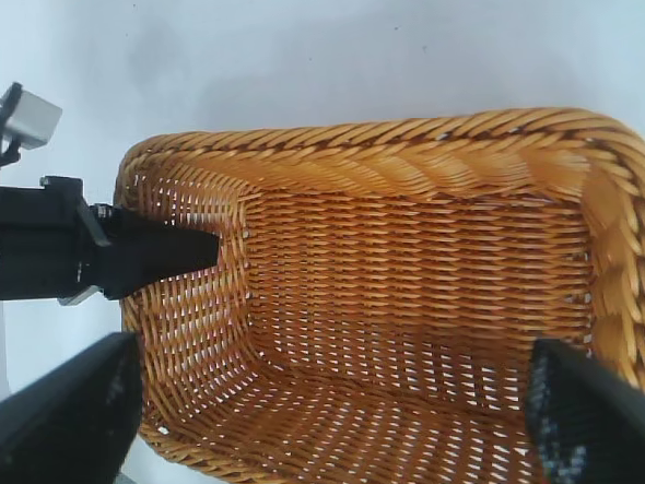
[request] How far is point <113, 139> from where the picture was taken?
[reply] 46.1 cm
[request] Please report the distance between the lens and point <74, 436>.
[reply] 9.4 cm
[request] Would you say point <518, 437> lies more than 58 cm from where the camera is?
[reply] No
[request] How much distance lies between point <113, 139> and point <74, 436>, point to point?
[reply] 40.5 cm
